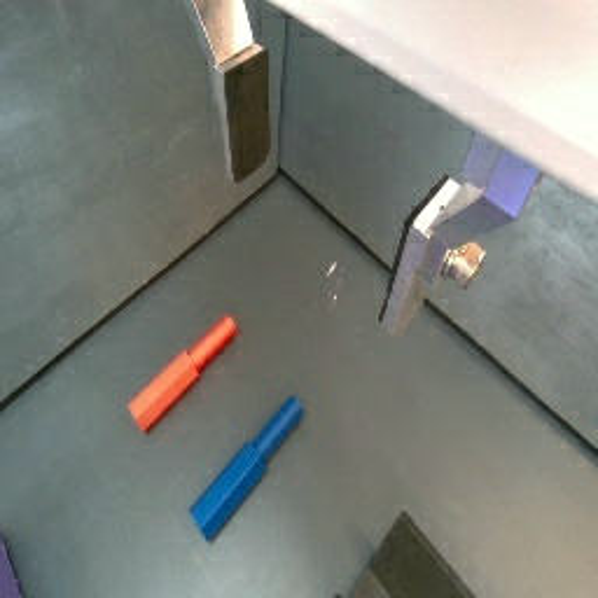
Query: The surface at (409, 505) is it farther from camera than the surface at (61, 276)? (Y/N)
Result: N
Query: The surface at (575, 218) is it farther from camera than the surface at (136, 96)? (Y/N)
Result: N
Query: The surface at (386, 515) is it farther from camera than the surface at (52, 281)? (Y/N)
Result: N
